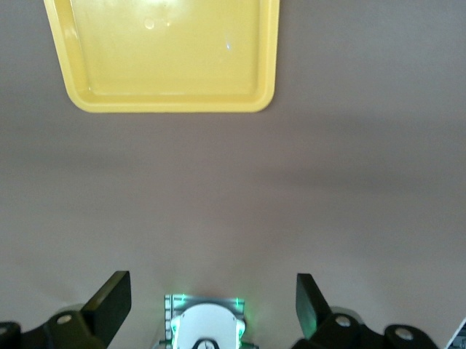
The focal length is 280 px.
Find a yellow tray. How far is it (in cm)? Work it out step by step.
Position in the image: (164, 54)
Edge pixels: (57, 56), (276, 56)
Size in pixels = 276 - 57 = 219 px
True size ≈ 33.3 cm
Depth = focal length × true size / size in pixels = 280 × 33.3 / 219 = 42.6 cm
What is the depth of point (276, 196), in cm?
56.3
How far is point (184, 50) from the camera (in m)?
0.45
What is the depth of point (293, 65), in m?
0.46
